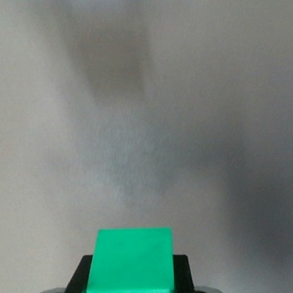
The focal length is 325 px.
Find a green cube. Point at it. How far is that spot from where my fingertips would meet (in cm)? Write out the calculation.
Where the fingertips would meet: pixel (134, 271), depth ~ 16.4 cm
Green cube: pixel (132, 283), depth ~ 12.9 cm
Forward = object depth - fingertip depth = 12.9 - 16.4 = -3.5 cm
Right of the fingertips ~ 0.1 cm
Down from the fingertips ~ -0.8 cm
Straight-line distance = sqrt(forward**2 + right**2 + down**2) = sqrt((-3.5)**2 + 0.1**2 + (-0.8)**2) = 3.6 cm
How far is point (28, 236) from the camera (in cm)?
28.2
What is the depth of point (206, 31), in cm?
21.7
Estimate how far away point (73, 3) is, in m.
0.20
